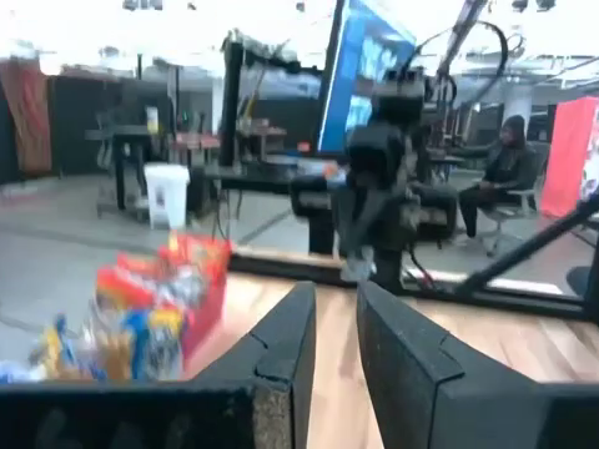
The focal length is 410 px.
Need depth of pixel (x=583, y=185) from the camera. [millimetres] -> 4854
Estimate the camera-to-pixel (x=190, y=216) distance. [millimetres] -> 4439
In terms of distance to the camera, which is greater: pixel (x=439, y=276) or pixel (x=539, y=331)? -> pixel (x=439, y=276)
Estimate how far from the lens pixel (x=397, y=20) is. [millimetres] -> 1298
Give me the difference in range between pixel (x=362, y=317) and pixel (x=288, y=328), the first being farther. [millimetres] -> 21
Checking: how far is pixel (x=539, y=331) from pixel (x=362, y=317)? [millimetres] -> 690
